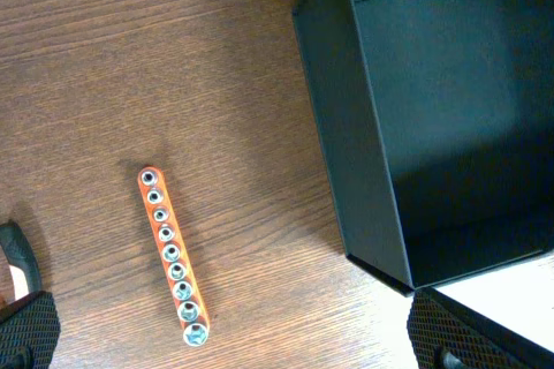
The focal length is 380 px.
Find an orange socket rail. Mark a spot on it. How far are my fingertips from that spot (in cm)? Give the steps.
Where the fingertips would meet: pixel (232, 309), depth ≈ 9.5 cm
Orange socket rail: pixel (151, 181), depth ≈ 24.0 cm
Forward = object depth - fingertip depth = 24.0 - 9.5 = 14.5 cm
Right of the fingertips ≈ -5.3 cm
Down from the fingertips ≈ -3.1 cm
Total distance = √(forward² + right² + down²) = √(14.5² + (-5.3)² + (-3.1)²) = 15.7 cm
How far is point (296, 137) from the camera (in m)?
0.266
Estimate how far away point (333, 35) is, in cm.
21.1
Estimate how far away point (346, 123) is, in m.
0.222
